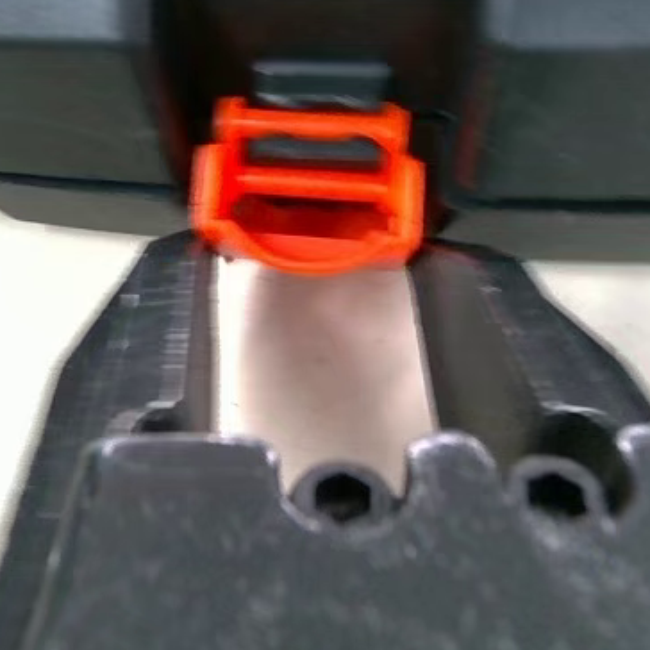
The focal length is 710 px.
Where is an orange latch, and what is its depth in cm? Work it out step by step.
Position in the image: (302, 218)
Endpoints: (194, 183), (422, 192)
Apparent size = sqrt((422 - 194)^2 + (192 - 183)^2) = 228 px
Physical size ≈ 2.9 cm
Distance = focal length * physical size / apparent size = 710 * 2.9 / 228 = 9.0 cm
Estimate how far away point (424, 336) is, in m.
0.10
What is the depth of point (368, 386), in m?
0.12
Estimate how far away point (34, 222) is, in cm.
13.3
